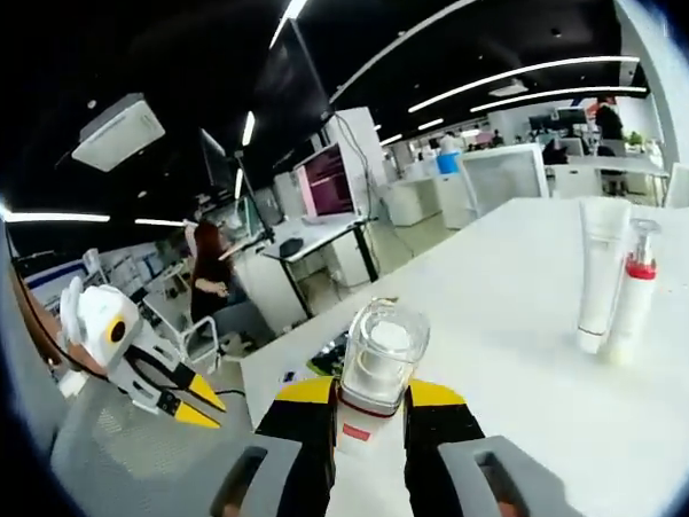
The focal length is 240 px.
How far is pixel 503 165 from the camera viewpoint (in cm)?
86.7

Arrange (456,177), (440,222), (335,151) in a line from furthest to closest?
(440,222)
(456,177)
(335,151)

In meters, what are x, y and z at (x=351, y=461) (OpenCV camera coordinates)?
(0.001, 0.209, 0.186)

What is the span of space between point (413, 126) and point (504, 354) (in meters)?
5.950

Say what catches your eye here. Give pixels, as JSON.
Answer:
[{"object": "white tube", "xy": [601, 275]}, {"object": "pump bottle", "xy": [631, 291]}, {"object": "clear bottle", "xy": [377, 357]}]

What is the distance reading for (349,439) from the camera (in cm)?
11.5

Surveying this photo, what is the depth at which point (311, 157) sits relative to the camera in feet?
2.561

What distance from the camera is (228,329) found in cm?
144.6

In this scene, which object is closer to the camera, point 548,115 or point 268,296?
point 268,296

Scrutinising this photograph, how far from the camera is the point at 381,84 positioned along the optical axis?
3.489 meters

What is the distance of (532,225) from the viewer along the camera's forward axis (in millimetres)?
540

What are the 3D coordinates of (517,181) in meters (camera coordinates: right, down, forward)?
(0.782, -0.368, 0.868)

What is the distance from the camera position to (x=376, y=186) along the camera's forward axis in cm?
398.5

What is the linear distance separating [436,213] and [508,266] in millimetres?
3703

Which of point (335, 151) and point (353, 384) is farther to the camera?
point (335, 151)

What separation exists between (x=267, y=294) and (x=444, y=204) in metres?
2.331

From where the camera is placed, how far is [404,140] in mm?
5119

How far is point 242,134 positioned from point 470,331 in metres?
4.379
